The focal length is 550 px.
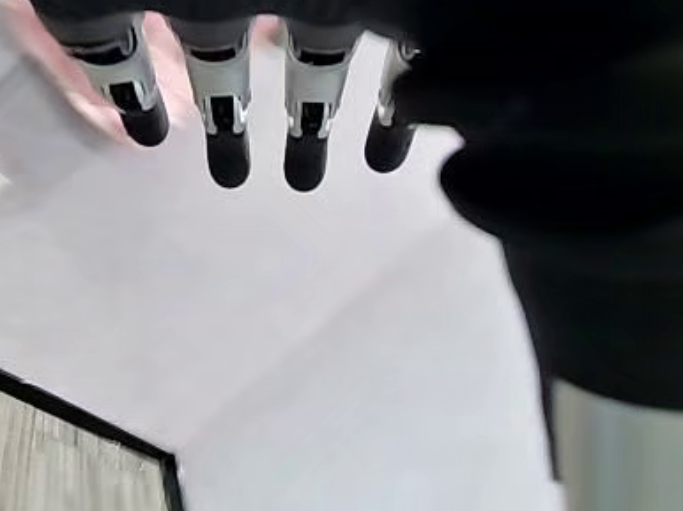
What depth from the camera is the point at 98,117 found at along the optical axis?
0.83 meters

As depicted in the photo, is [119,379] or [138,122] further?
[119,379]

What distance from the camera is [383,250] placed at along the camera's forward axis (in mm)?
1176

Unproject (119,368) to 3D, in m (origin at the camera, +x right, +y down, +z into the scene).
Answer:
(-0.455, 0.234, 1.095)

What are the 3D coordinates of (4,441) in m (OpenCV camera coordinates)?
(-0.612, 0.339, 0.949)

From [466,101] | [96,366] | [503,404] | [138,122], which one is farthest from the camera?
[96,366]

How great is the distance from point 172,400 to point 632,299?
120.0cm

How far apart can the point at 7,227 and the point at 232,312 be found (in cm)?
44.4

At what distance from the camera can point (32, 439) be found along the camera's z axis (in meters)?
1.01

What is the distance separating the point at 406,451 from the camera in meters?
0.94

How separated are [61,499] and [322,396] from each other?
1.724ft

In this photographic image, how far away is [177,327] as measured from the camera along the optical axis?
3.577 feet

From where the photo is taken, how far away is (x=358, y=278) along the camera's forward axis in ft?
3.90

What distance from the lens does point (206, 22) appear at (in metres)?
0.08

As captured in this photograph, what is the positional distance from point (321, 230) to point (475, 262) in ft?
1.04

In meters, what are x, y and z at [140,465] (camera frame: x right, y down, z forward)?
(-0.459, 0.484, 1.224)

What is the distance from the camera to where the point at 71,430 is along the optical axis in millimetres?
1121

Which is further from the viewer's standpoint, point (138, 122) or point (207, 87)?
point (138, 122)

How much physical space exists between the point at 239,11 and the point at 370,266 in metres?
1.11

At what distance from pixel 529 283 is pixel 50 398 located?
1.19 meters

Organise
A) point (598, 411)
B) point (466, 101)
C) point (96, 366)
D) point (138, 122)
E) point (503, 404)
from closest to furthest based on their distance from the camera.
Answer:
point (466, 101) → point (598, 411) → point (138, 122) → point (503, 404) → point (96, 366)

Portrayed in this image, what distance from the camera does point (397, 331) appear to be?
1119mm

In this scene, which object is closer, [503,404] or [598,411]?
[598,411]
